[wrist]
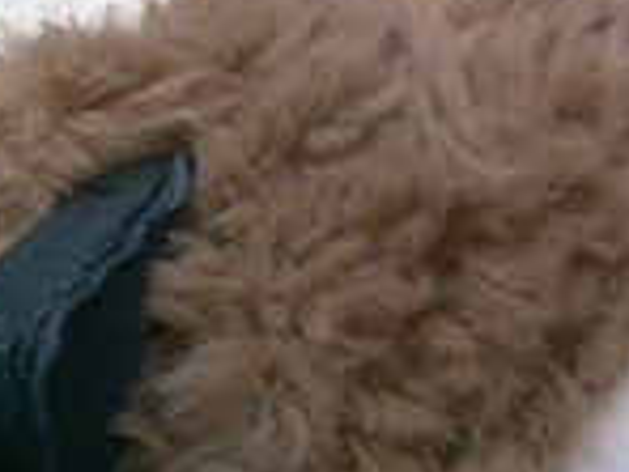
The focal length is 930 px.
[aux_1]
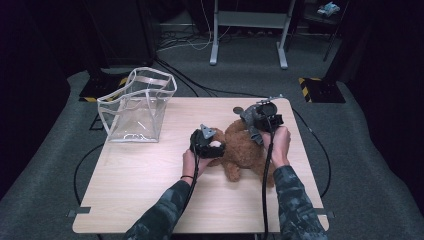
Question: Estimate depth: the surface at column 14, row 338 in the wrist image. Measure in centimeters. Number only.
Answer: 6.8

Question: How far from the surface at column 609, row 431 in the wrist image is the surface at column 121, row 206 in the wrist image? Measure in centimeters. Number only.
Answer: 4.5

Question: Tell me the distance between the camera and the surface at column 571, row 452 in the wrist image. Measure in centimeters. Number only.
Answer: 7.0

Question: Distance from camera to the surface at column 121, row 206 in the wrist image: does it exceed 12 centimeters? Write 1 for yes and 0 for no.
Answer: 0

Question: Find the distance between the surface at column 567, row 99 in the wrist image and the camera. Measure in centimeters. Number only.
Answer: 8.2

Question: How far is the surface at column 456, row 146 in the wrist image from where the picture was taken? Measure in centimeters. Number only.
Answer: 8.1

